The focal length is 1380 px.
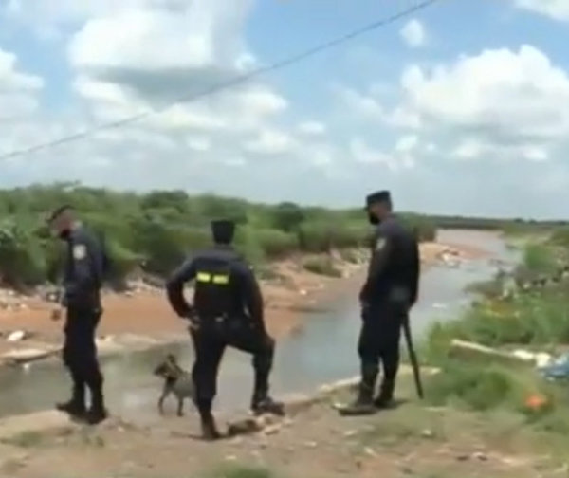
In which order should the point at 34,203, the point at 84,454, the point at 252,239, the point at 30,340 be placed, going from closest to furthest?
1. the point at 84,454
2. the point at 30,340
3. the point at 34,203
4. the point at 252,239

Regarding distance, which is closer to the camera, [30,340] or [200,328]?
[200,328]

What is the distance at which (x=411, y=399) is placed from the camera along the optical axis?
11.6 meters

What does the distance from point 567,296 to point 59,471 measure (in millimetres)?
15555

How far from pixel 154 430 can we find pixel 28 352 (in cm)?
1222

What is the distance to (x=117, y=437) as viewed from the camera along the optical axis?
33.9 feet

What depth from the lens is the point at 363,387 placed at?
1115cm

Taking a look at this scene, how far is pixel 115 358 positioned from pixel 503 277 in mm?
27189

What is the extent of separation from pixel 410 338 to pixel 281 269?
40839 millimetres

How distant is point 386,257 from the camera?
10.7 meters

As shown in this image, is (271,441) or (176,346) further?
(176,346)

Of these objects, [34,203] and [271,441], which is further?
[34,203]

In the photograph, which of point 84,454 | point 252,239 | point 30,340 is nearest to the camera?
point 84,454

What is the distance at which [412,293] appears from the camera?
35.8 ft

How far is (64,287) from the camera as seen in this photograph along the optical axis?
35.6 ft

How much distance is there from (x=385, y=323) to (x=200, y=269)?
5.49ft

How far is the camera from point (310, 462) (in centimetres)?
916

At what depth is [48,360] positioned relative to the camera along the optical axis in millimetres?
22500

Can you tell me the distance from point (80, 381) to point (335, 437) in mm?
2243

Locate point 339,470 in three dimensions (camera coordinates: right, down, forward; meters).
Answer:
(0.36, 1.49, 8.85)

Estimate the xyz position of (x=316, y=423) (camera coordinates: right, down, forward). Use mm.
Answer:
(248, 1437, 10758)

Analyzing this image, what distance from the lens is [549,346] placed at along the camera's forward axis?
52.9ft

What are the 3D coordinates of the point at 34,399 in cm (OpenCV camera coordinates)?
(-328, 211, 1812)
